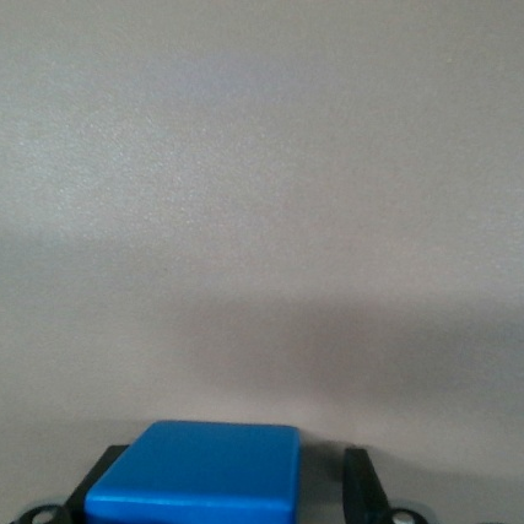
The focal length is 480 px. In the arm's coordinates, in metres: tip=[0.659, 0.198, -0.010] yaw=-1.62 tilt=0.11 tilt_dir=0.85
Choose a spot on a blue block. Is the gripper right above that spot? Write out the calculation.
Blue block: at (198, 502)
Spot straight below the gripper: (241, 469)
Offset right in the picture ~ -0.003 m
Offset up in the picture ~ 0.014 m (measured in the arm's xy plane; from this camera angle, the point appears below the landing spot)
Picture right, in the arm's axes = (cos(yaw), sin(yaw)) = (cos(-1.62), sin(-1.62)) = (-0.049, -0.999)
Picture up, in the arm's axes = (-sin(yaw), cos(yaw)) = (0.999, -0.049)
Move = offset right * picture right + offset up * picture up = -0.003 * (-0.049, -0.999) + 0.014 * (0.999, -0.049) = (0.014, 0.002) m
New position = tip + move = (0.659, 0.198) + (0.014, 0.002) = (0.673, 0.200) m
Length of the move = sqrt(0.014**2 + 0.002**2) = 0.014 m
Lined up (within 0.02 m)? 0.014 < 0.02, so yes
